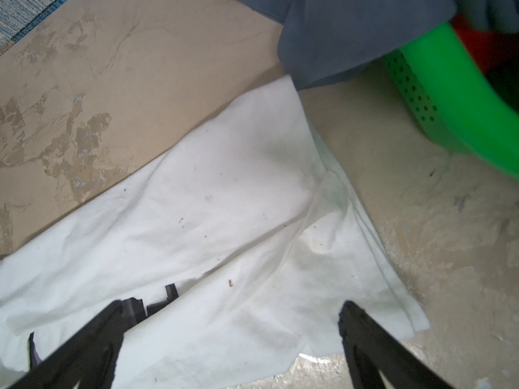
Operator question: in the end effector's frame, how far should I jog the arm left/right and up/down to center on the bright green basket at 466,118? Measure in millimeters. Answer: The in-plane displacement from the gripper axis to the bright green basket at 466,118 amounts to 93 mm right and 74 mm up.
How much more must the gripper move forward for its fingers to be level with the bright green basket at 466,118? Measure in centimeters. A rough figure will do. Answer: About 3 cm along the axis.
